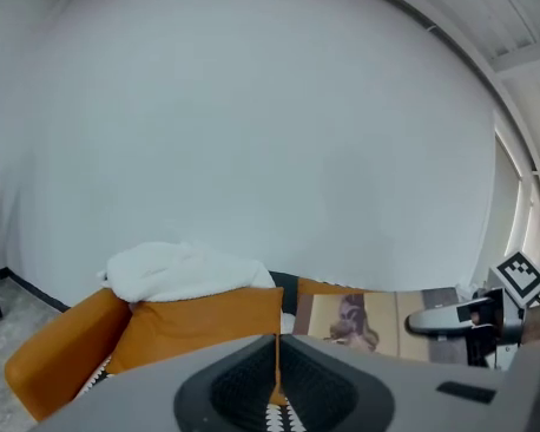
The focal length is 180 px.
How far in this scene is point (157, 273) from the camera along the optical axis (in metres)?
0.49

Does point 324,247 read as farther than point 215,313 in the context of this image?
Yes

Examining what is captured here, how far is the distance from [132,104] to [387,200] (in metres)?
1.25

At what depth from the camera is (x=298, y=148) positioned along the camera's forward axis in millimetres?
730

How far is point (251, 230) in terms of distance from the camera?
0.72 meters

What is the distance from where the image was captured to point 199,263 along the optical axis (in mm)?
581

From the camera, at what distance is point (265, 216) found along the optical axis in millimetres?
725

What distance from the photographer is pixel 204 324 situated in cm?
42.9

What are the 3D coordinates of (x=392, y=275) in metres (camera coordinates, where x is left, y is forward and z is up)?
(-0.669, 0.819, -0.303)

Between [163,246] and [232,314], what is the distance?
14.70 inches

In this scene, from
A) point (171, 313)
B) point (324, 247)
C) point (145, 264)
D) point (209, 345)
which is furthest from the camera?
point (324, 247)

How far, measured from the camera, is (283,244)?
2.423ft

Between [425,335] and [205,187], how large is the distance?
0.75 meters

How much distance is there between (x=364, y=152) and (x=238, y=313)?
2.775 feet

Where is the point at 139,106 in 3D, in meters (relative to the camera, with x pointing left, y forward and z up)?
(0.560, 0.642, 0.501)

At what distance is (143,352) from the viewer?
0.33 meters

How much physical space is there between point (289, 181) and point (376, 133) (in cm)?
50.5

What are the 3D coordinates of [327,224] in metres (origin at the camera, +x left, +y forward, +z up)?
(-0.249, 0.758, -0.035)

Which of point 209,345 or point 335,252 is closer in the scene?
point 209,345

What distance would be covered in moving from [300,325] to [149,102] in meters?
0.97

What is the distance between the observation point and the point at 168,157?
671mm

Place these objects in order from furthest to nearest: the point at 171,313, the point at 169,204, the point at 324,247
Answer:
1. the point at 324,247
2. the point at 169,204
3. the point at 171,313

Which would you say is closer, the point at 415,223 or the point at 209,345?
the point at 209,345
